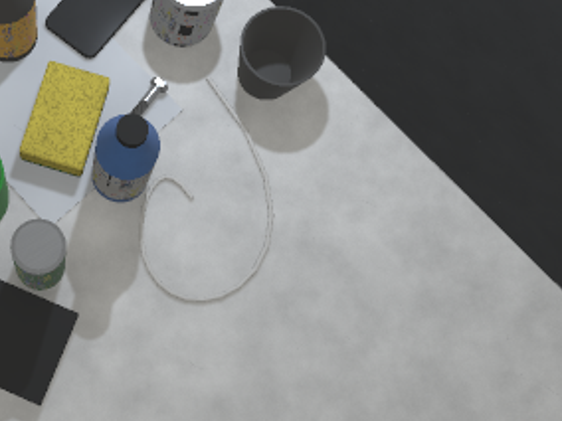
Distance of the spot at x=0, y=48 from the lens?
1: 991 mm
2: 640 mm
1
Give me the range from the camera to the spot at x=42, y=82.
1: 2041 mm
2: 1002 mm
2
In this photo, does the spot at x=0, y=297 lie less than 400 mm from the point the shot was taken from?
1: Yes
2: No
2
